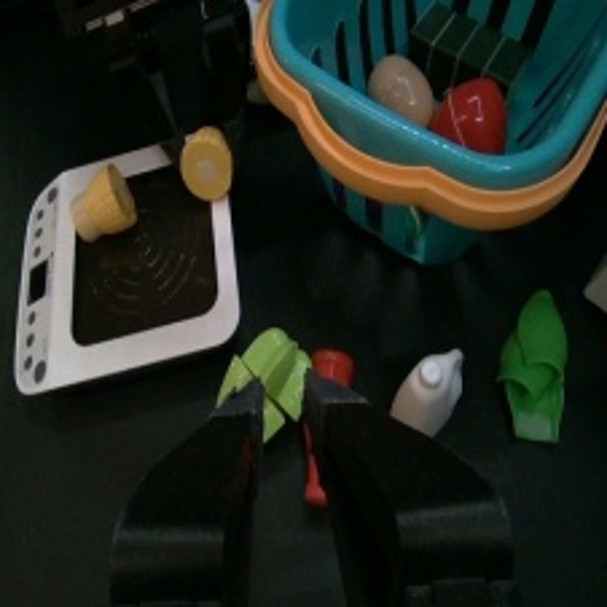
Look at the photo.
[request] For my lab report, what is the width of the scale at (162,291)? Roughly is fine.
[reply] About 18 cm across.
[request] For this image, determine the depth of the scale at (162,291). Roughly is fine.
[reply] 31 cm or so.
